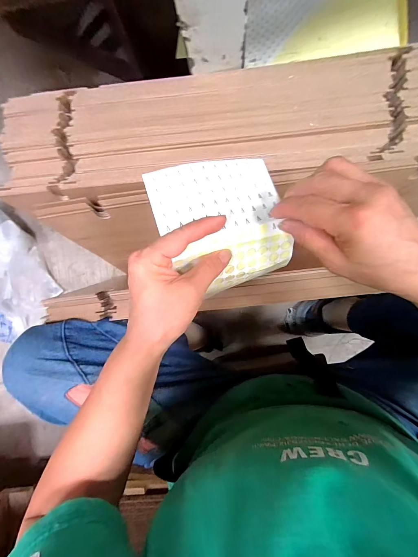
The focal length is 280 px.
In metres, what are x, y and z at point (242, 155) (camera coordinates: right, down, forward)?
(0.049, -0.183, 0.417)

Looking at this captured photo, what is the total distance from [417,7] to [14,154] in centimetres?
112.7

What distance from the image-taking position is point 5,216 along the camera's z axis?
2.453 ft

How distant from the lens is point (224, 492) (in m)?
0.198

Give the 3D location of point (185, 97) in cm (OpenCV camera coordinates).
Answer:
(-3.5, -26.4, 40.8)

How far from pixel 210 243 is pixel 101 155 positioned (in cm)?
28.8

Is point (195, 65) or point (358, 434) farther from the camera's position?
point (195, 65)

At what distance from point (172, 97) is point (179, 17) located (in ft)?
0.334

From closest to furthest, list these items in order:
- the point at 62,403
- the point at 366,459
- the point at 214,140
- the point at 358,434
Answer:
the point at 366,459 → the point at 358,434 → the point at 62,403 → the point at 214,140

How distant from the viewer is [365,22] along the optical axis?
478 millimetres

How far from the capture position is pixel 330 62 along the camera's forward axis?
0.386 meters

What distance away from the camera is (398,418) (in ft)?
1.226

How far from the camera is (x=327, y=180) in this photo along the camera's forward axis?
0.705ft

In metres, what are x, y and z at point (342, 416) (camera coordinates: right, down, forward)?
(0.132, 0.137, 0.279)

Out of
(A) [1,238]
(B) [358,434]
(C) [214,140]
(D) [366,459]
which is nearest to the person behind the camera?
(D) [366,459]

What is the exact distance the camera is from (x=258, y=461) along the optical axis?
8.50 inches

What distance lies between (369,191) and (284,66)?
0.320 meters

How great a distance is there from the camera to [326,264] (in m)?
0.229

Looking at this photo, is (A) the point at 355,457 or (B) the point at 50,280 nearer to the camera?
(A) the point at 355,457

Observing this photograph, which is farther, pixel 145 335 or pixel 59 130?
pixel 59 130

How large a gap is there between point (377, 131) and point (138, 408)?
1.527 ft

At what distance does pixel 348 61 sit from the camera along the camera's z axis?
0.385 m

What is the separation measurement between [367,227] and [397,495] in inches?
6.77
